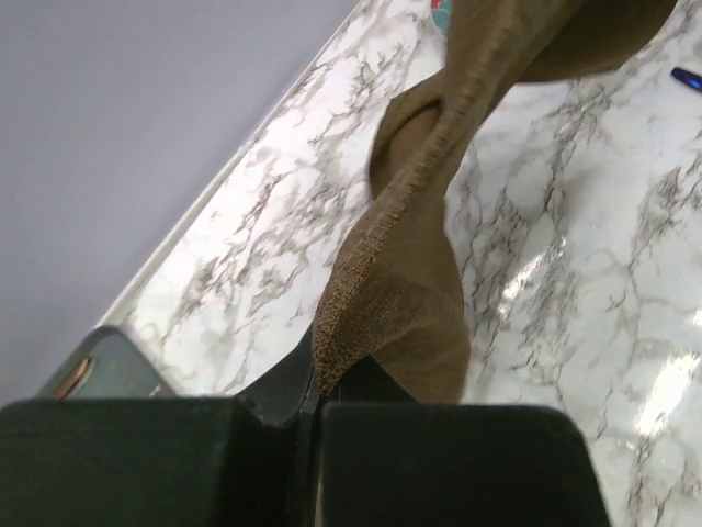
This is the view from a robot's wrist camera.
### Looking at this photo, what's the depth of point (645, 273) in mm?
Approximately 441 millimeters.

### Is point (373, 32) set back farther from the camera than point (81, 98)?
yes

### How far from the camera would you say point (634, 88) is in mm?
Approximately 506 millimeters.

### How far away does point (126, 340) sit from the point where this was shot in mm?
575 millimeters or so.

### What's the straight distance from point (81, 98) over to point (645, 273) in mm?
Around 614 millimeters, point to point.

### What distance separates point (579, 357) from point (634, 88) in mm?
That's roughly 330 millimeters.

